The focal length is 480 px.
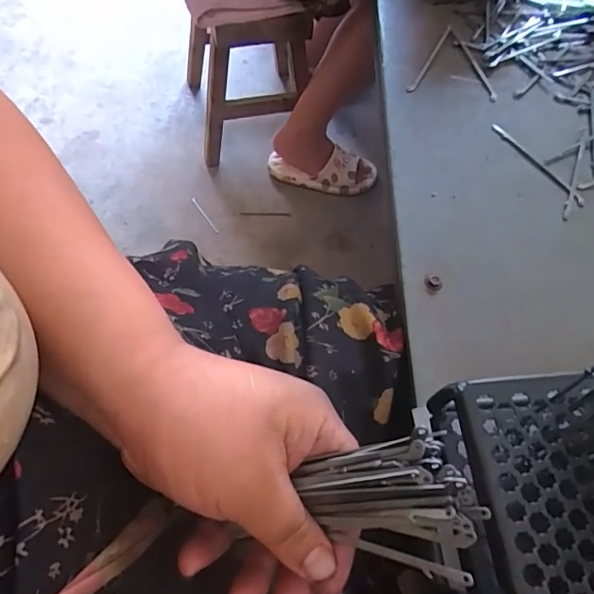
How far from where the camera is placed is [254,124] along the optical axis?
3.334 feet

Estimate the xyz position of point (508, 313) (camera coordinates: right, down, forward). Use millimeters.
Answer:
(161, 12, 363)

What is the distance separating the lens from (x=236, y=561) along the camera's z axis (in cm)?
22.3

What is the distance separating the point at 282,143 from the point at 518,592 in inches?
38.11

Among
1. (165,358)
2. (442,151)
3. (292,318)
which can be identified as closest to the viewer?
(165,358)

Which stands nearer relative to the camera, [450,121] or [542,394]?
[542,394]

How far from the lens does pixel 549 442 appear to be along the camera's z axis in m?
0.22

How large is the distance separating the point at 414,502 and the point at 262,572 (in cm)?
7.9

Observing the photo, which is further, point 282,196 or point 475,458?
point 282,196

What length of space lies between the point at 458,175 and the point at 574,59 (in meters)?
0.23

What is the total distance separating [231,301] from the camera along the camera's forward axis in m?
0.37

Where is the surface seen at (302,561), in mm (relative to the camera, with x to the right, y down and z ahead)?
(2, 108, 195)

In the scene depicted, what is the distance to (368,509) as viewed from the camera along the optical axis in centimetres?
19.6

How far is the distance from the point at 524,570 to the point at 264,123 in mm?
967

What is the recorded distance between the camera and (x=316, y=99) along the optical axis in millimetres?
976

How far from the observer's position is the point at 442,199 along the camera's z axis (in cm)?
41.2

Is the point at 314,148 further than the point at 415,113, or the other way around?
the point at 314,148

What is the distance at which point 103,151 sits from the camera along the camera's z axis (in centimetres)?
103.8

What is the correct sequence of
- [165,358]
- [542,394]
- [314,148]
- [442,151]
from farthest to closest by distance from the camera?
[314,148] > [442,151] > [542,394] > [165,358]

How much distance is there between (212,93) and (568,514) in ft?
3.06

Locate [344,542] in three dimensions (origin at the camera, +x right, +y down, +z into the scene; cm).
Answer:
(2.1, 10.6, 20.5)

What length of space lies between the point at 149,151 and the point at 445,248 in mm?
874

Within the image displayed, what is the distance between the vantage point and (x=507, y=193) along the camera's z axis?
0.42 metres
